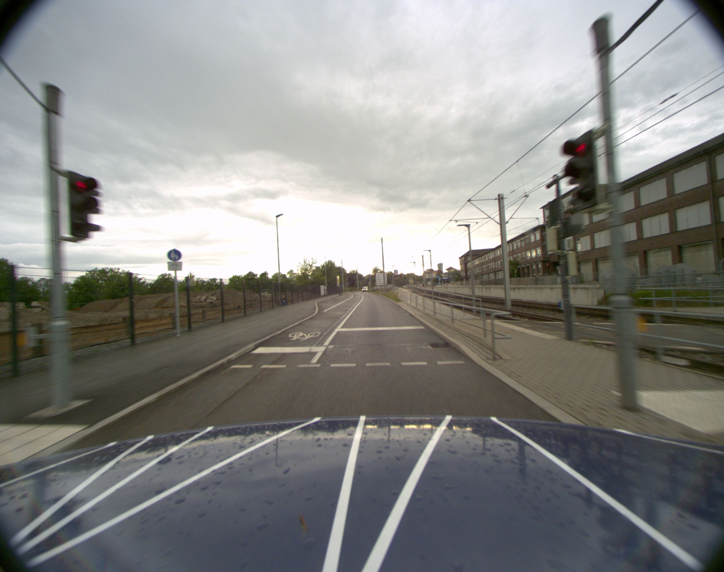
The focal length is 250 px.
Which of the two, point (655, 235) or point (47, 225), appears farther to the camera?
point (655, 235)

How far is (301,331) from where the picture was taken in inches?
383

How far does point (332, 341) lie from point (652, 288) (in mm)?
15879

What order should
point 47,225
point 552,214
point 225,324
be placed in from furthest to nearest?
point 225,324, point 552,214, point 47,225

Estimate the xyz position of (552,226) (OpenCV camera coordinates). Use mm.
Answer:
(4986, -1643, 6699)

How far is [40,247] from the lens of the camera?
322 centimetres

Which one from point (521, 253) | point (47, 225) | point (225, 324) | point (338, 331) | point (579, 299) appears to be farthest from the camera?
point (521, 253)

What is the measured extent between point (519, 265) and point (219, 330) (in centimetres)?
7853

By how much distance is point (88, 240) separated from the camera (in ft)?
11.8

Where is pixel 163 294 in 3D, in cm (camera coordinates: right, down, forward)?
(-3142, 86, 3993)

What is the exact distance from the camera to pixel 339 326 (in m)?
10.8

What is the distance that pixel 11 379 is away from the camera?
202 inches

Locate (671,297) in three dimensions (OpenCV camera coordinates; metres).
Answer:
(14.26, 0.41, 11.78)

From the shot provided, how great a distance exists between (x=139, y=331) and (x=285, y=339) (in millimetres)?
7888

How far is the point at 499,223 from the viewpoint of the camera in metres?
16.4

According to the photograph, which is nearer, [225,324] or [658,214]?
[225,324]

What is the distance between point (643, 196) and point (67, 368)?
5470cm

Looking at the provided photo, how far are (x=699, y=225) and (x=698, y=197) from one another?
2.98 meters

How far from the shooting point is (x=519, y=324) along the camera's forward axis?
32.3 feet

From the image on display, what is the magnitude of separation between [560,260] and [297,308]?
1681cm

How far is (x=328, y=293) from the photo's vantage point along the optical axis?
171 ft

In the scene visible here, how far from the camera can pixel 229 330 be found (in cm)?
1016

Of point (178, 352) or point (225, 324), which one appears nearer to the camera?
point (178, 352)
